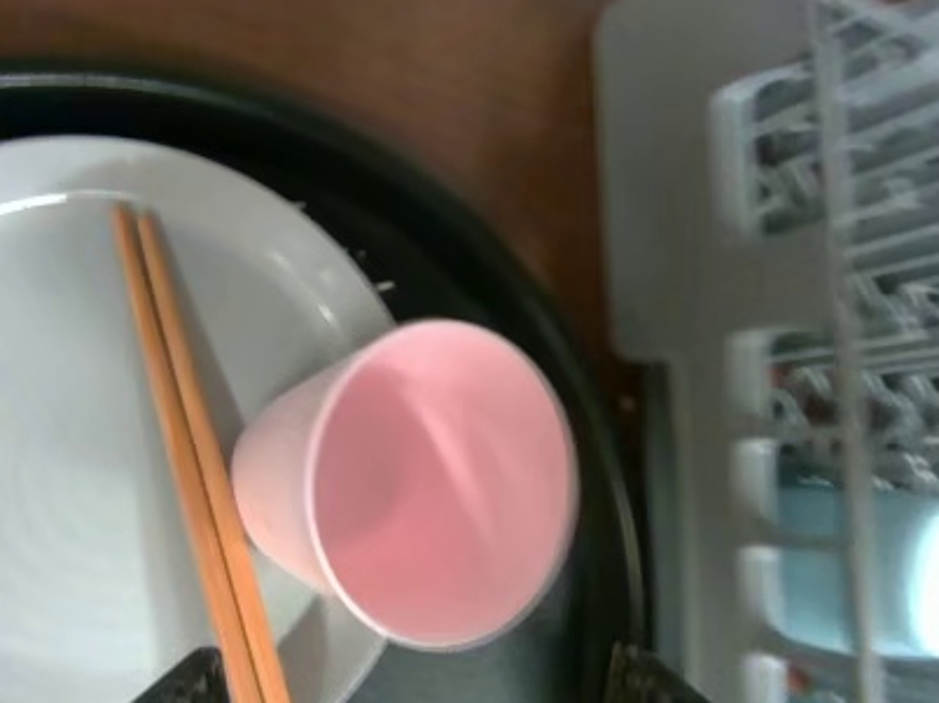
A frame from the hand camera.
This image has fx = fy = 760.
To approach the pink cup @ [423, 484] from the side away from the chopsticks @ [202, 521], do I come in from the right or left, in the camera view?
right

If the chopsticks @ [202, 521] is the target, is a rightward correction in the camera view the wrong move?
yes

